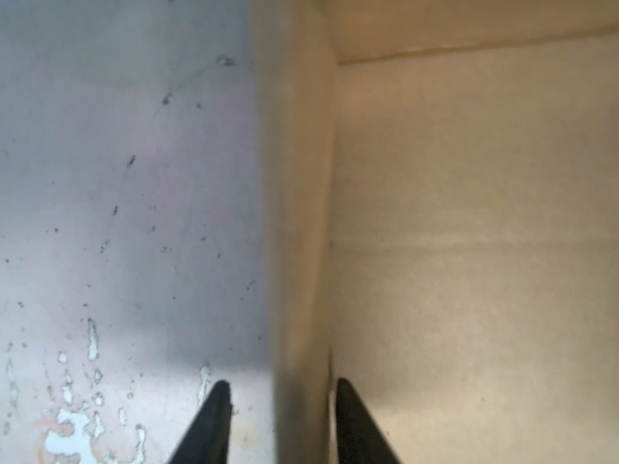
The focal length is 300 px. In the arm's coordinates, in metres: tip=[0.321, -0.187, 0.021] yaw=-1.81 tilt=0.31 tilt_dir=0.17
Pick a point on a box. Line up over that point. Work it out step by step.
Box: pixel (492, 67)
Spot straight below the gripper: (280, 365)
Error right in the image ~ 0.057 m
Error up in the image ~ 0.089 m
Image right, in the arm's axes = (cos(yaw), sin(yaw)) = (cos(-1.81), sin(-1.81)) = (-0.237, -0.972)
Image up, in the arm's axes = (-sin(yaw), cos(yaw)) = (0.972, -0.237)
Move = error right * image right + error up * image up = 0.057 * (-0.237, -0.972) + 0.089 * (0.972, -0.237) = (0.073, -0.076) m
New position = tip + move = (0.321, -0.187) + (0.073, -0.076) = (0.394, -0.263) m
Distance to move = sqrt(0.073**2 + (-0.076)**2) = 0.105 m
Lined up before the move (within 0.02 m)? 0.105 >= 0.02, so no
